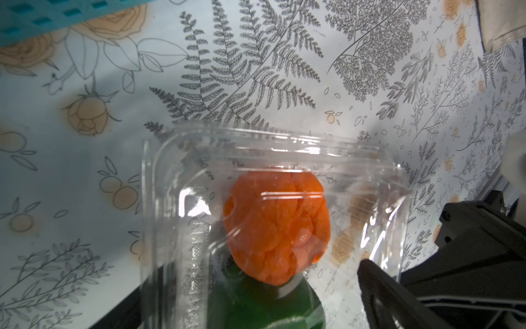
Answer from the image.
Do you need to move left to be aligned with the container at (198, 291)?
Yes
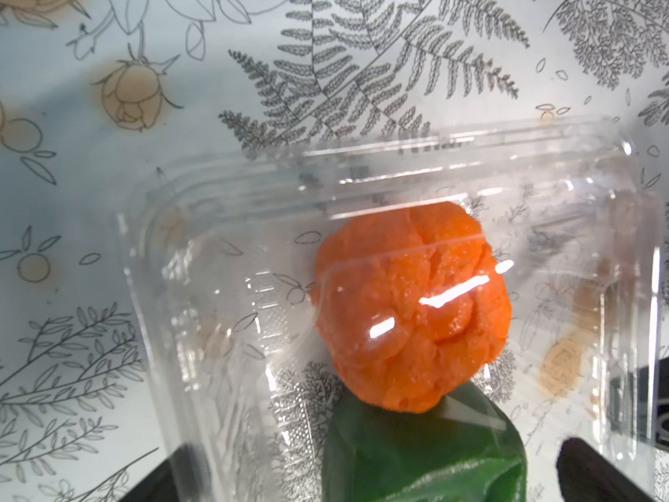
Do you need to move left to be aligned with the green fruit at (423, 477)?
No
